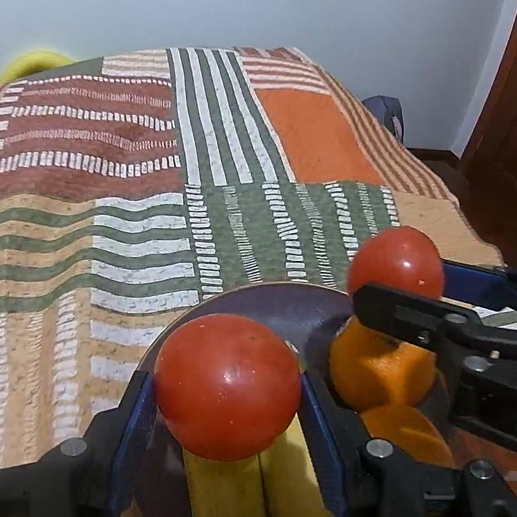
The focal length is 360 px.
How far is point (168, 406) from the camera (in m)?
0.107
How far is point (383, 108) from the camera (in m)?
1.146
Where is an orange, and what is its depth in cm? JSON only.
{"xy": [371, 368], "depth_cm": 17.2}
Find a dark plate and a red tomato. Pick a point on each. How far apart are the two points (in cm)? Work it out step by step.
Dark plate: pixel (307, 315), depth ≈ 22.7 cm
Red tomato: pixel (226, 381), depth ≈ 9.8 cm
Offset in the image plane ≈ 5.2 cm
Depth offset = 22.7 - 9.8 = 12.9 cm
Distance = sqrt(offset in the image plane^2 + depth offset^2) = sqrt(5.2^2 + 12.9^2) = 13.9 cm
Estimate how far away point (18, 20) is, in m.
0.678
